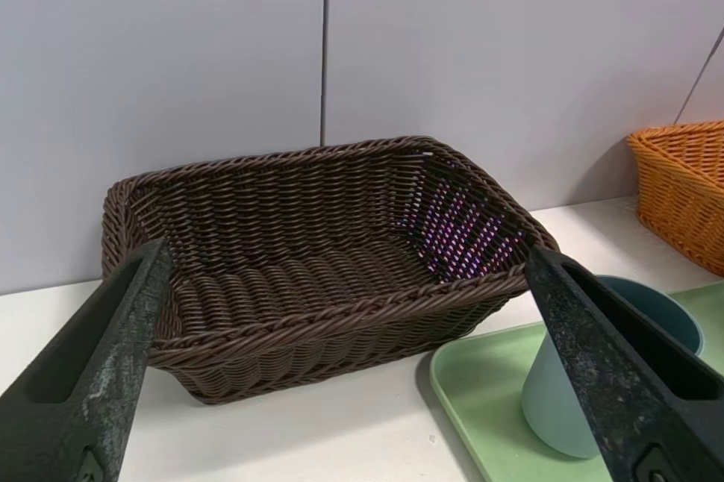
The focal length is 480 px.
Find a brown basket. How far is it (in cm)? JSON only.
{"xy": [351, 247], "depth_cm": 46.9}
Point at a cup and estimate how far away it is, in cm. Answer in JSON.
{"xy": [553, 412], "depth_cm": 29.7}
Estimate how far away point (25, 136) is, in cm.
35.1
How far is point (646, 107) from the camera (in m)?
0.495
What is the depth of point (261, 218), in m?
0.426
